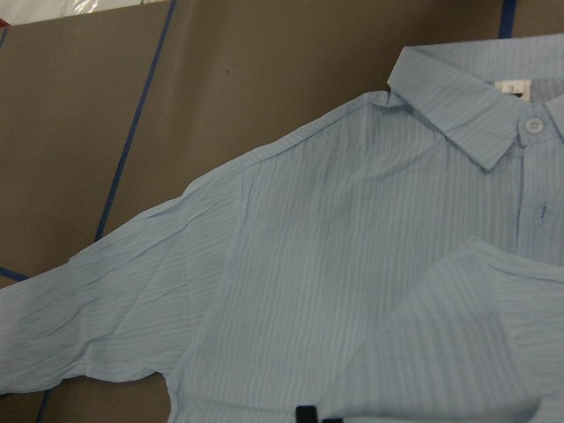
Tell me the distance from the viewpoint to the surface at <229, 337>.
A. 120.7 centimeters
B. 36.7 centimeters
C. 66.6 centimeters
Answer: B.
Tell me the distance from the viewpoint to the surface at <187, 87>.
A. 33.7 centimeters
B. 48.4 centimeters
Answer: B.
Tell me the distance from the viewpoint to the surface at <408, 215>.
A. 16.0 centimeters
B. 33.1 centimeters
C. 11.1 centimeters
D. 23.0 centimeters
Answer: B.
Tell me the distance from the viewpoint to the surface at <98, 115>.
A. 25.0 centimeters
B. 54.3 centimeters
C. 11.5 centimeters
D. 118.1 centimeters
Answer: B.
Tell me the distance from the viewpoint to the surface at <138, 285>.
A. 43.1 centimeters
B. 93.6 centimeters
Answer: A.
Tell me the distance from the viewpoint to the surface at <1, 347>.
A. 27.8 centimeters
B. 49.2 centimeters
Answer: B.
